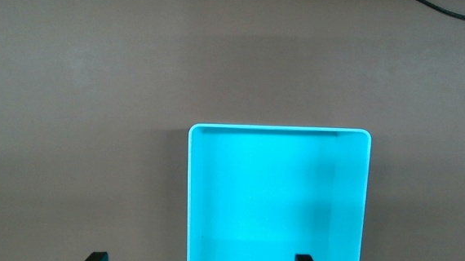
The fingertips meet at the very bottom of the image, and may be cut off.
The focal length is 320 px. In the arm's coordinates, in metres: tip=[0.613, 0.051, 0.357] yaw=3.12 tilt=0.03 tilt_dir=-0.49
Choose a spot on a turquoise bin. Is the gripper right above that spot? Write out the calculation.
Turquoise bin: at (276, 192)
Where the gripper would land: (222, 159)
Gap right in the picture ≈ 0.090 m
Gap up in the picture ≈ -0.058 m
Picture right, in the arm's axes = (cos(yaw), sin(yaw)) = (cos(3.12), sin(3.12)) = (-1.000, 0.022)
Picture up, in the arm's axes = (-sin(yaw), cos(yaw)) = (-0.022, -1.000)
Move = gap right × picture right + gap up × picture up = 0.090 × (-1.000, 0.022) + (-0.058) × (-0.022, -1.000) = (-0.089, 0.060) m
New position = tip + move = (0.613, 0.051) + (-0.089, 0.060) = (0.524, 0.111) m
Distance to move = √((-0.089)² + 0.060²) = 0.107 m
Lined up (within 0.02 m)? 0.107 ≥ 0.02, so no
